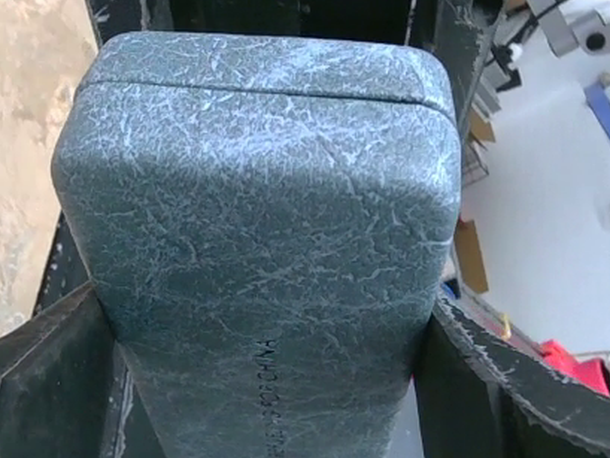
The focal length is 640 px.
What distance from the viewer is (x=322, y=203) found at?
99 mm

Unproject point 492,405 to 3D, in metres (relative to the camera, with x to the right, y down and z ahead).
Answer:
(0.025, 0.023, 0.085)

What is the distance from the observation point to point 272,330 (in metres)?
0.126

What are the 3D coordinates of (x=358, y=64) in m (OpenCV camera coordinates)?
(0.009, -0.028, 0.107)

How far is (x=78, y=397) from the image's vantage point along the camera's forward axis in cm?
11.5

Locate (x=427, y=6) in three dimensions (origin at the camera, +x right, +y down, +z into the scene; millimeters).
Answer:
(31, -57, 161)

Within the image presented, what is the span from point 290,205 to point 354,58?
28 mm

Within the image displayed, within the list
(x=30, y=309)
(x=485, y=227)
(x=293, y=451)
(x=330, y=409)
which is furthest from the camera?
(x=485, y=227)

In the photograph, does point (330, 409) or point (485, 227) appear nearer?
point (330, 409)

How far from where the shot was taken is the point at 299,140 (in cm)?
9.8

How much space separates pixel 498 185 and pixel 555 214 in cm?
33.2

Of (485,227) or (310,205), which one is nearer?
(310,205)

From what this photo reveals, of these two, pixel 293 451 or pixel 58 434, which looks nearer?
pixel 58 434

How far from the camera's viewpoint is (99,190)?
0.102m

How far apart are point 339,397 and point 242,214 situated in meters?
0.058

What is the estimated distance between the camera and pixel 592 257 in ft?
8.176

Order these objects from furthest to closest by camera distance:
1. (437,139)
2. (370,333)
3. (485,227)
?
(485,227)
(370,333)
(437,139)

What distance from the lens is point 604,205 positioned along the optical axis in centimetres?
256.8

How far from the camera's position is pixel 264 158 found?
3.82 inches

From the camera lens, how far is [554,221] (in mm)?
2674

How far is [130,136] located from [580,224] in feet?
8.988

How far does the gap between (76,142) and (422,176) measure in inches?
2.11
